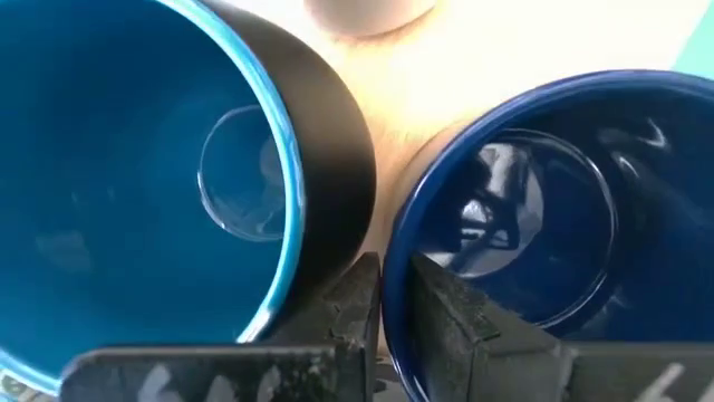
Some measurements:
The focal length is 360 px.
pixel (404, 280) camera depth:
4in.
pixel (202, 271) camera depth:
6in.
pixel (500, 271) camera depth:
6in.
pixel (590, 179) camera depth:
6in.
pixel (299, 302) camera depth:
3in.
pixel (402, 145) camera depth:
6in.
